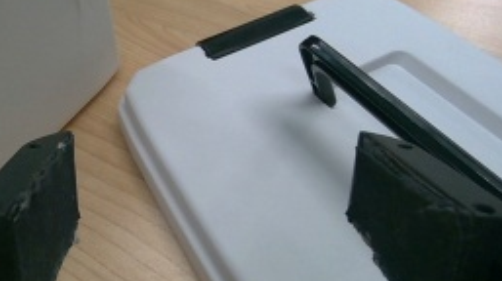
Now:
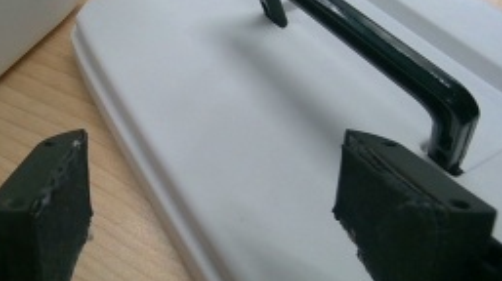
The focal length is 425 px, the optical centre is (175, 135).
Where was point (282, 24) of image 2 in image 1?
[331, 104]
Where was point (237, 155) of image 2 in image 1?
[298, 251]
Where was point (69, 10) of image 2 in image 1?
[111, 76]
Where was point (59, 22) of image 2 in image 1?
[102, 87]
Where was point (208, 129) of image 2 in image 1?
[266, 221]
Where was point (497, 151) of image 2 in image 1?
out of view
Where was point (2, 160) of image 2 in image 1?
hidden
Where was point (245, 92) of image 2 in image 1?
[300, 181]
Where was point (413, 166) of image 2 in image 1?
on the gripper
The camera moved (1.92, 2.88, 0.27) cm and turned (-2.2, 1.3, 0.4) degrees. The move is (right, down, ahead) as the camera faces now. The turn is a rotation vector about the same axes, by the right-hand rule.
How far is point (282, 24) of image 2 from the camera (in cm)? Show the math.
Same point in image 1: (331, 104)
Lens distortion: small
Without the rotation = (331, 104) rotated by (2.2, -1.3, -0.4) degrees = (320, 87)
Parallax in y = 87 - 24 = 63 px
Pixels from centre = 87 - 135 = -48 px
Depth = (focal length * move down - pixels from centre * move ahead) / parallax = (425 * 2.88 - (-48) * 0.27) / 63 = (1224 - (-12.96)) / 63 = 1236.96 / 63 = 19.6 cm
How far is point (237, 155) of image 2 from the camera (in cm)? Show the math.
Same point in image 1: (298, 251)
Lens distortion: small
Without the rotation = (298, 251) rotated by (2.2, -1.3, -0.4) degrees = (287, 232)
Parallax in y = 232 - 155 = 77 px
Pixels from centre = 232 - 135 = 97 px
Depth = (focal length * move down - pixels from centre * move ahead) / parallax = (425 * 2.88 - 97 * 0.27) / 77 = (1224 - 26.19) / 77 = 1197.81 / 77 = 15.6 cm
